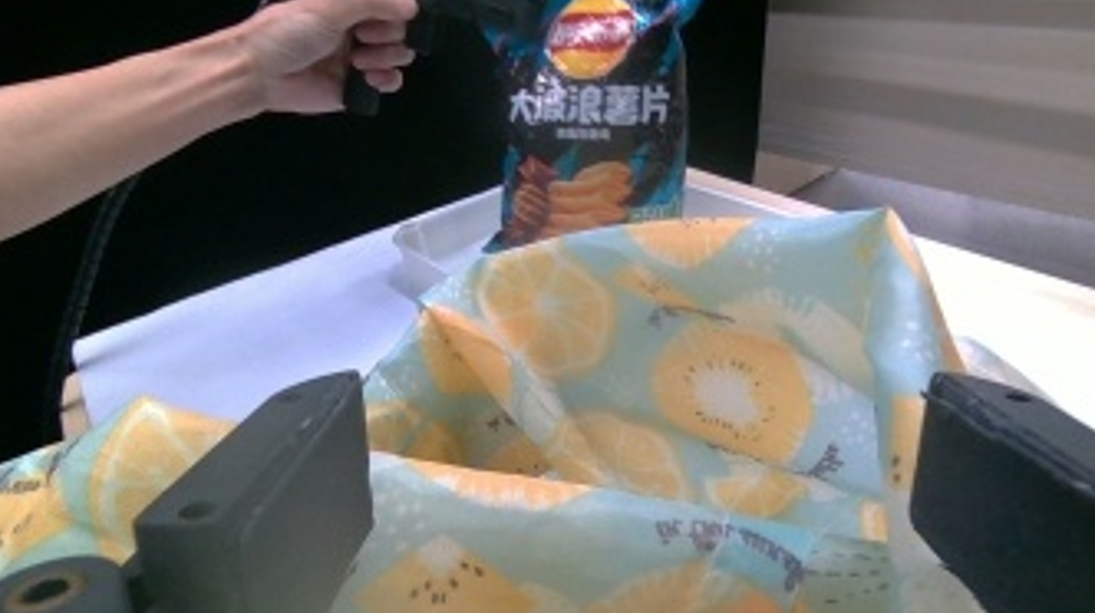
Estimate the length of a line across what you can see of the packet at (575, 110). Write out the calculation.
Physical size ≈ 11.4 cm
Edge pixels: (509, 110), (687, 110)
Size in the image = 687 − 509 = 178 px
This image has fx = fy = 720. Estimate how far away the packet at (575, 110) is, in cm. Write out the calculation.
Depth = focal length × physical size / size in the image = 720 × 11.4 / 178 = 46.1 cm
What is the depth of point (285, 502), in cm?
7.2
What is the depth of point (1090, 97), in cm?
123.8
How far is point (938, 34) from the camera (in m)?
1.376
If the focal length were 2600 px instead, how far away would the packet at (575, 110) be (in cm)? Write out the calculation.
Depth = focal length × physical size / size in the image = 2600 × 11.4 / 178 = 166.5 cm
